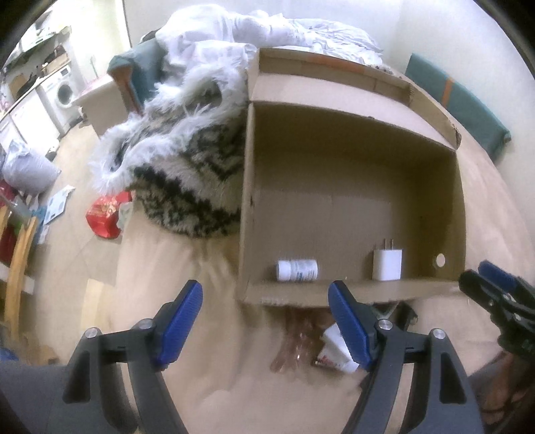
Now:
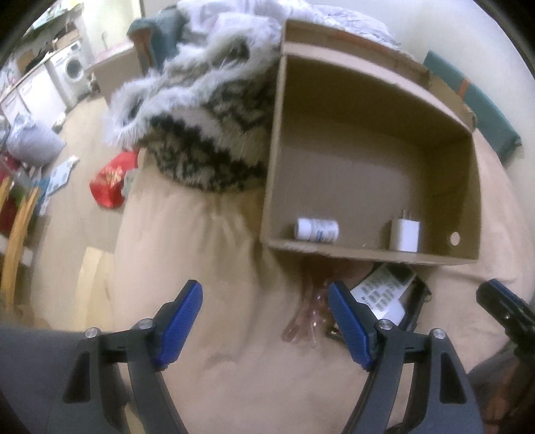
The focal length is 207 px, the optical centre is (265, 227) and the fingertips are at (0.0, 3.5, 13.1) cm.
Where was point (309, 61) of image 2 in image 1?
[278, 105]
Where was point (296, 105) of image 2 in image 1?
[273, 144]
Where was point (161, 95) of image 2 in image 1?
[141, 144]
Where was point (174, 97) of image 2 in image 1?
[153, 147]
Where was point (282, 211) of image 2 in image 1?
[261, 256]
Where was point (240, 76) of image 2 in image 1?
[213, 122]
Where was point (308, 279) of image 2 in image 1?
[292, 315]
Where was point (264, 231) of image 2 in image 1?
[241, 280]
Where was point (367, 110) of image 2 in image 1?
[345, 143]
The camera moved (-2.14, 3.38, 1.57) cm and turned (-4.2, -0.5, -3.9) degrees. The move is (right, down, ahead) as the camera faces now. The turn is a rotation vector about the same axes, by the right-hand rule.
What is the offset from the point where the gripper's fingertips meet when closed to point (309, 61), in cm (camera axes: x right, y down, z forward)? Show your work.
In image 1: (278, 105)
Lens distortion: too large to triangulate
Estimated depth ≈ 15.0 cm
Right of the camera ≈ 4.4 cm
Down from the camera ≈ -16.2 cm
From the fingertips = (right, down, depth) - fingertips = (4.4, -16.2, 15.0) - (0.0, 3.5, 13.1) = (4.4, -19.7, 1.9) cm
Between the fingers? no
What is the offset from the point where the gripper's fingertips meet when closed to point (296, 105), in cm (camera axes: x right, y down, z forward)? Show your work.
In image 1: (273, 144)
Lens distortion: too large to triangulate
Estimated depth ≈ 23.4 cm
Right of the camera ≈ 4.1 cm
Down from the camera ≈ -15.8 cm
From the fingertips = (right, down, depth) - fingertips = (4.1, -15.8, 23.4) - (0.0, 3.5, 13.1) = (4.1, -19.3, 10.3) cm
Between the fingers? no
